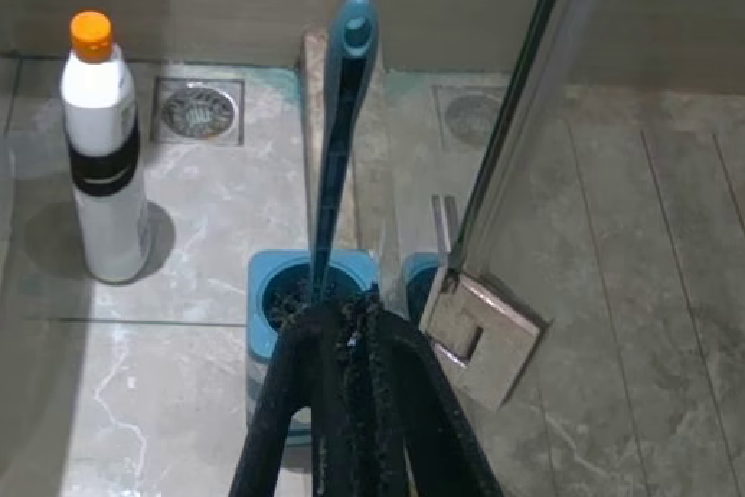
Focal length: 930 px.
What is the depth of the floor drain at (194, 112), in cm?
95.5
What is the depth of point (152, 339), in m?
0.823
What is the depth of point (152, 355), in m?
0.815
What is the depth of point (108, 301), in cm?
83.8
